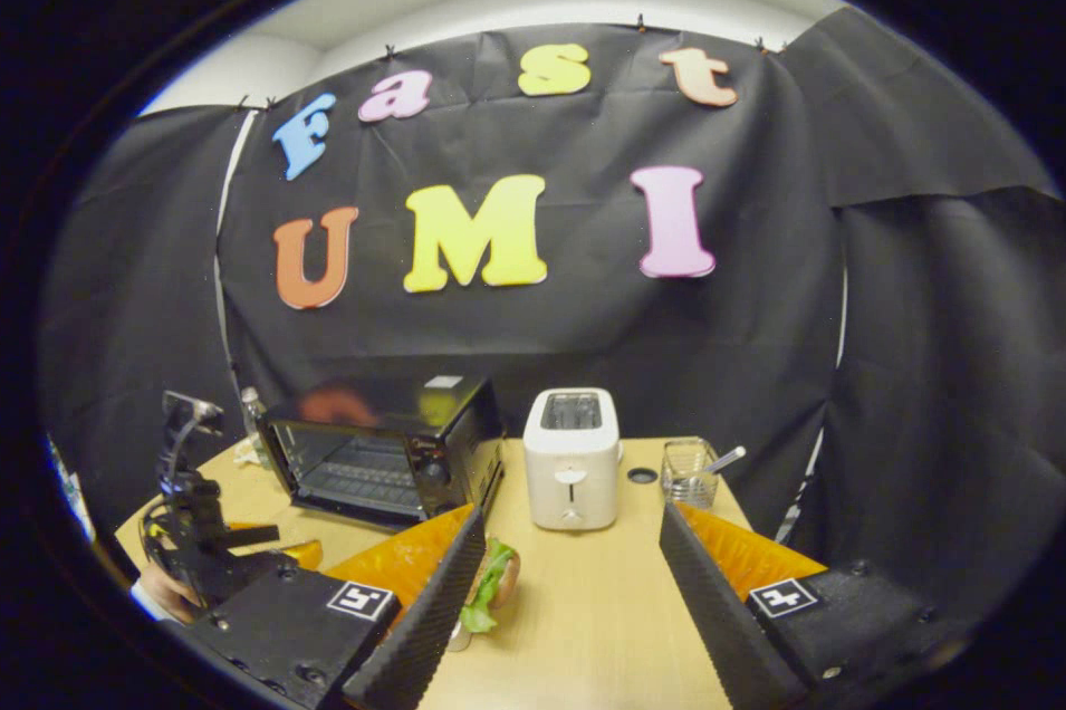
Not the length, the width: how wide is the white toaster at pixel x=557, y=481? 11.9 centimeters.
